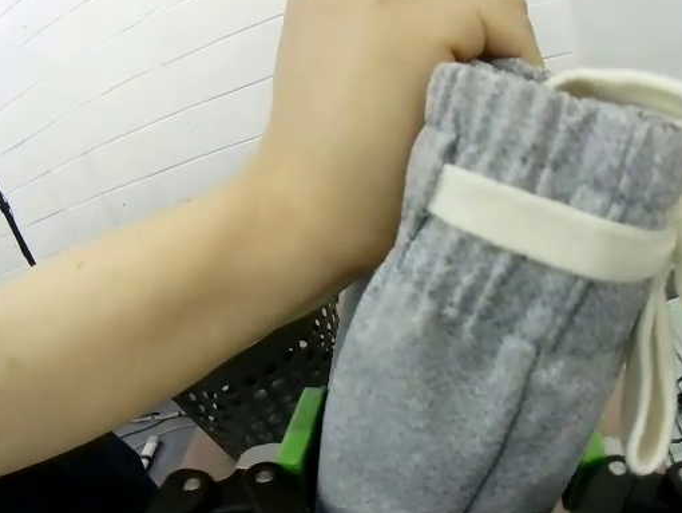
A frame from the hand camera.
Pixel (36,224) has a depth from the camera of 6.3 ft.
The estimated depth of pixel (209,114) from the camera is 5.3 ft.
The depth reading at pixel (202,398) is 1.5 ft.
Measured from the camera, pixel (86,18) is 4.9 ft away.
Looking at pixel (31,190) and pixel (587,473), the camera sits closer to pixel (587,473).
